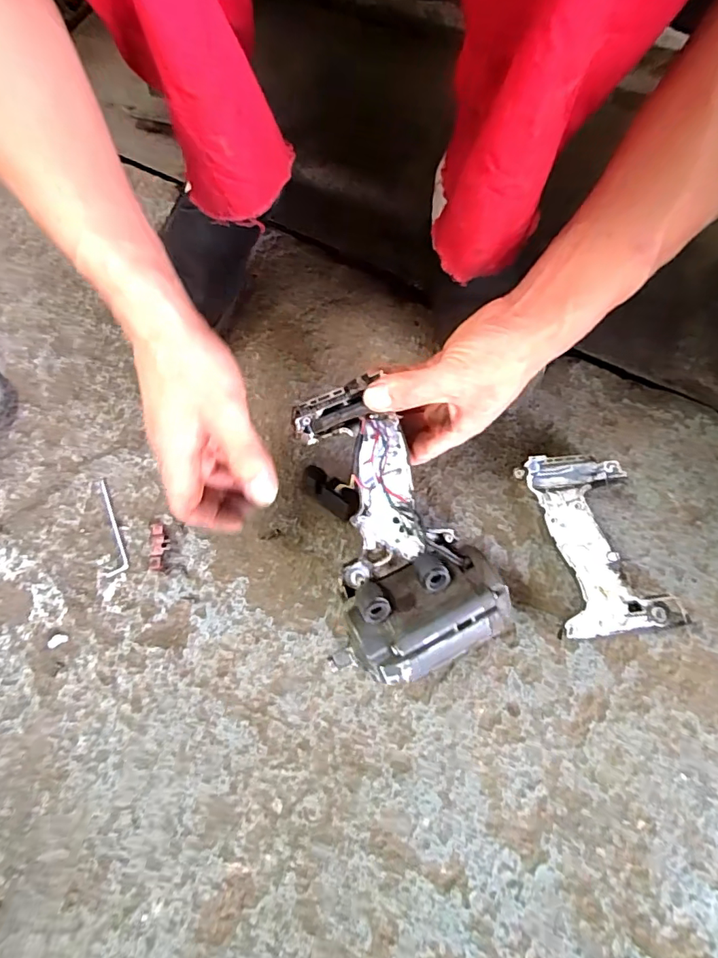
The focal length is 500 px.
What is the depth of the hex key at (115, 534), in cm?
44.5
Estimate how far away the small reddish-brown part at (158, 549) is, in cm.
43.7
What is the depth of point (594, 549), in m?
0.409
